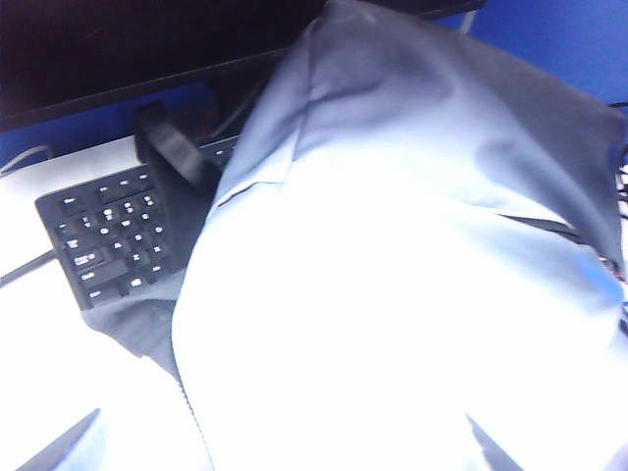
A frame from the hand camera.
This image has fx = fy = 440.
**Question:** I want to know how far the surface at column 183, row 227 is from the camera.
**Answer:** about 40.6 centimetres

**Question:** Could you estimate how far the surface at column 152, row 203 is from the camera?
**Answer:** about 42.7 centimetres

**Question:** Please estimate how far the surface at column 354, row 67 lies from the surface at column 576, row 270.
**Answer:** about 22.6 centimetres

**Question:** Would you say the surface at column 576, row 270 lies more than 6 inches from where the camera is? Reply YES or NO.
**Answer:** YES

